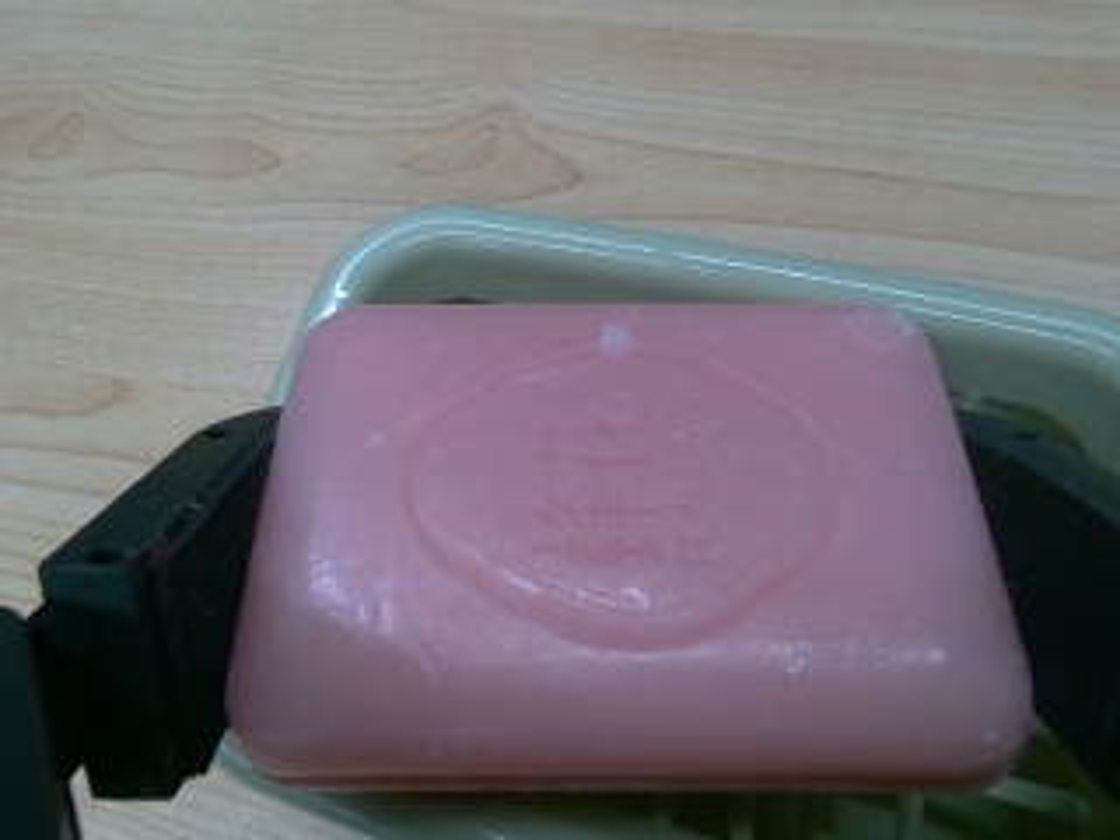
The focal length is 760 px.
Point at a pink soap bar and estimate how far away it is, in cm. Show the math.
Location: (624, 572)
Edge pixels: (257, 545), (988, 545)
Size in pixels = 988 - 257 = 731 px
Real size: about 7.4 cm
Distance from the camera = focal length * real size / size in pixels = 760 * 7.4 / 731 = 7.7 cm
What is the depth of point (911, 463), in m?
0.078
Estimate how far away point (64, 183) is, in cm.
17.3
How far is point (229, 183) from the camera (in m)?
0.166
